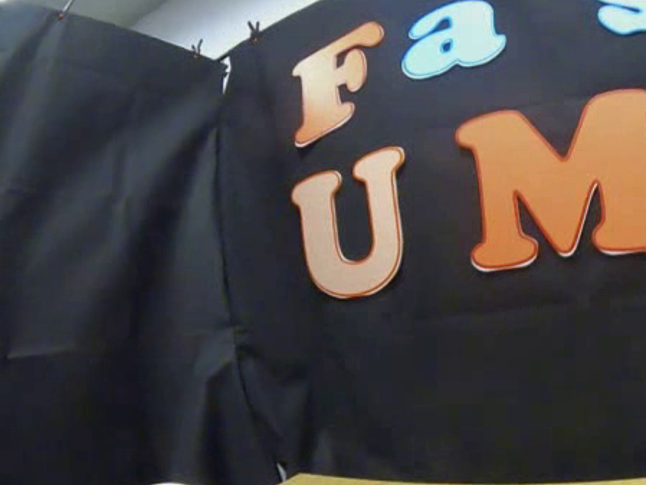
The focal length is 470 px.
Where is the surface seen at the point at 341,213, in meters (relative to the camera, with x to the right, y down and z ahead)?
(0.038, -0.071, 1.037)

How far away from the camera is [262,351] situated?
3.839 ft

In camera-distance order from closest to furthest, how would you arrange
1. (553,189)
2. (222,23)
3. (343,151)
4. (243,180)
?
(553,189) → (343,151) → (243,180) → (222,23)

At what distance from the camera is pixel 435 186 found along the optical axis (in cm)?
87.2

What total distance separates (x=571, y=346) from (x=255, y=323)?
789 mm

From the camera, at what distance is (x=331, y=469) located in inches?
40.07

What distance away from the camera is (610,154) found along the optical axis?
65.1 centimetres

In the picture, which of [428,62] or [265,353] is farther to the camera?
[265,353]

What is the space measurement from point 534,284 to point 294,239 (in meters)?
0.60

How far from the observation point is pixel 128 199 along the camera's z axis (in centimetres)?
119.3

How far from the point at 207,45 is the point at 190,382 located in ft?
4.67

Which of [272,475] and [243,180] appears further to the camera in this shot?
[243,180]

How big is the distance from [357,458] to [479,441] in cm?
33.4

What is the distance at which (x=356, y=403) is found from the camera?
3.113ft

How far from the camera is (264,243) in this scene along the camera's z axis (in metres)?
1.21

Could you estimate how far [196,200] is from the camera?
134.2 centimetres

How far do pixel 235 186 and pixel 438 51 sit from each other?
678 millimetres

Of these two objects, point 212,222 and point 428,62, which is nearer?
point 428,62

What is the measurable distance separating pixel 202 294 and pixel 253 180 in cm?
36.0

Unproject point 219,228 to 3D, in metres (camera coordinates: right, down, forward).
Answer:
(-0.302, -0.054, 1.341)

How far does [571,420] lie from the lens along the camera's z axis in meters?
0.63

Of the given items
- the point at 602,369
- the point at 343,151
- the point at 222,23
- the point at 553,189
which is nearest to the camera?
the point at 602,369

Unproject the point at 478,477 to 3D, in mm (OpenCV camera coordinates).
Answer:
(257, 495, 735)
